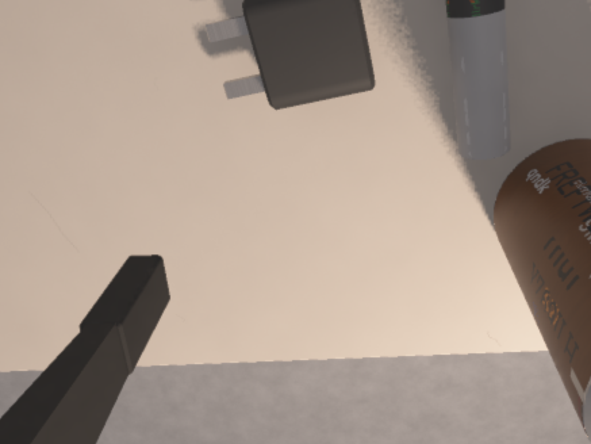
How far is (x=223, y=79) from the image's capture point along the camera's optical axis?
0.769 ft

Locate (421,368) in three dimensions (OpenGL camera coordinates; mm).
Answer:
(325, -377, -1423)

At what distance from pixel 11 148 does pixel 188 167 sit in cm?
7.8

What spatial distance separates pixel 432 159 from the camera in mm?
241

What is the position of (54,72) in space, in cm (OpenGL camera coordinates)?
(-9.8, 6.2, -24.1)

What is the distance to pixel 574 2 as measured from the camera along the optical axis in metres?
0.206

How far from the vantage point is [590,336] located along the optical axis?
146 millimetres

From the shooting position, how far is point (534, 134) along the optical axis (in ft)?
0.757

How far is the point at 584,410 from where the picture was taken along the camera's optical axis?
14.5cm

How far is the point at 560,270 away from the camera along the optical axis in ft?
0.563

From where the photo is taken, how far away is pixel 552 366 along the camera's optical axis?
1380 millimetres
